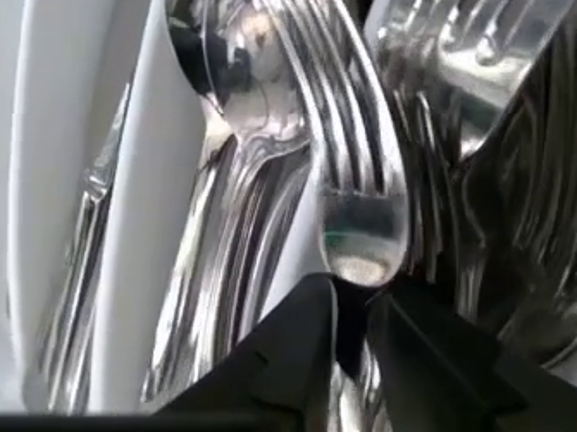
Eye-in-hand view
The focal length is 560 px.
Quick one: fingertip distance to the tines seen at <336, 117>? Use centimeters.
3.6
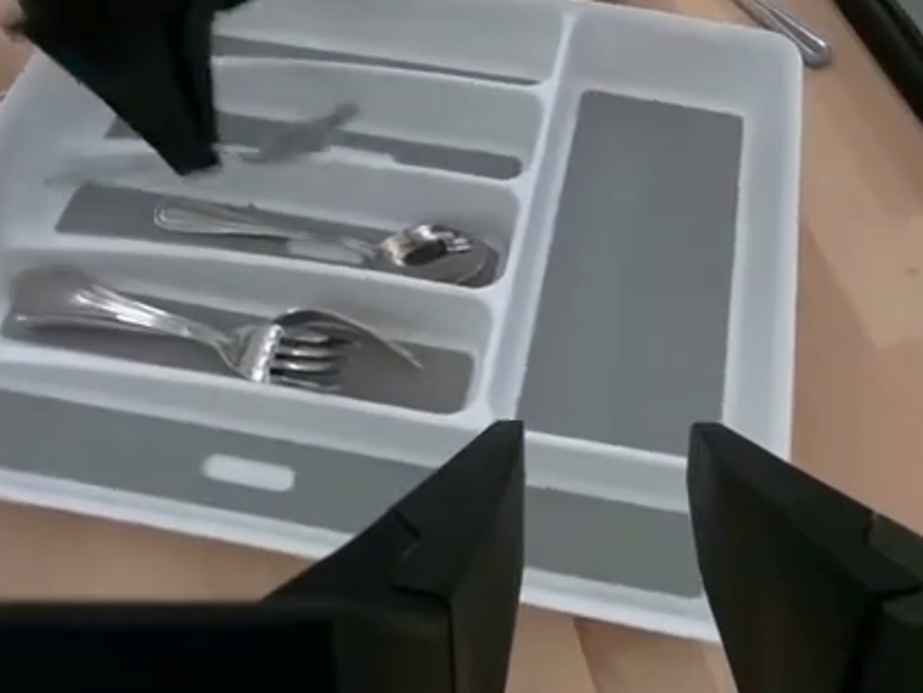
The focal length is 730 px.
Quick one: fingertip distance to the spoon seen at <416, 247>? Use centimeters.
26.8
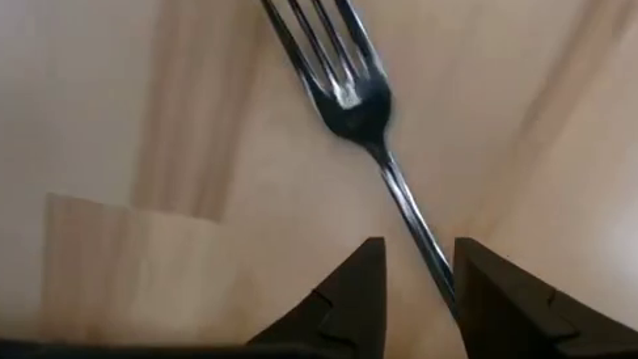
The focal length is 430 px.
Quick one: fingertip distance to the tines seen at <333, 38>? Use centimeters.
6.3
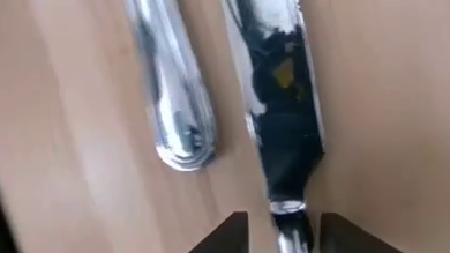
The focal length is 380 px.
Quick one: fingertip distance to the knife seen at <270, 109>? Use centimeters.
3.6
